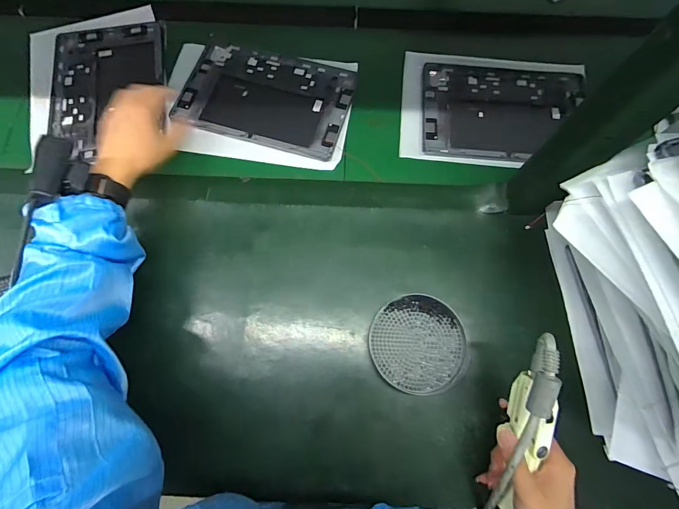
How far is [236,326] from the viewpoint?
1.383ft

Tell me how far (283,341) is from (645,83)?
1.362ft

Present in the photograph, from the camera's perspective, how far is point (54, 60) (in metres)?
0.55

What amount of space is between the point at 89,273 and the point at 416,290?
35.6cm

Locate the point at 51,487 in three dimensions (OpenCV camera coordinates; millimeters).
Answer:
(-165, 134, 196)

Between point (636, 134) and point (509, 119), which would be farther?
point (509, 119)

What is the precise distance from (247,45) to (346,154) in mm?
267

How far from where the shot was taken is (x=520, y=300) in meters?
0.43

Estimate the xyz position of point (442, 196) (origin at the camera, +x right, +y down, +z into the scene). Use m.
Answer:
(0.144, -0.081, 0.475)

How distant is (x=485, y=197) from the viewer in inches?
18.37

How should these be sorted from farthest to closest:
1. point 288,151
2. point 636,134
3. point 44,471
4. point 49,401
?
point 288,151, point 636,134, point 49,401, point 44,471

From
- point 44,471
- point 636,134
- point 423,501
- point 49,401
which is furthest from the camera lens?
point 423,501

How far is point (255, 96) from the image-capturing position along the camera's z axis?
0.53m

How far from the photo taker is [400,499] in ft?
1.26

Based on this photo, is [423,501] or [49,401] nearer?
[49,401]

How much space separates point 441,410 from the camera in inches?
15.39

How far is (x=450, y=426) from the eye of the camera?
15.25 inches

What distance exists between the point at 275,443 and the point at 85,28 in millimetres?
725

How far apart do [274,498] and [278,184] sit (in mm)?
377

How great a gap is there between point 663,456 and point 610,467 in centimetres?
6.7

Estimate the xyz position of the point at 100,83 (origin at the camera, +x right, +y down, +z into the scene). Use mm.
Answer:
(-375, -267, 533)

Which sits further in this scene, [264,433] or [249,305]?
[249,305]

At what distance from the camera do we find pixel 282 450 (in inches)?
15.09
